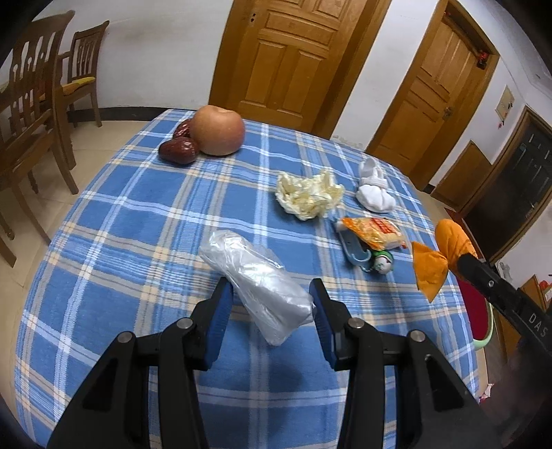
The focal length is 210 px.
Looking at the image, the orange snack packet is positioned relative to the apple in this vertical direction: down.
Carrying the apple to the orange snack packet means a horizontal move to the right in the frame.
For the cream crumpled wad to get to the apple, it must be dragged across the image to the left.
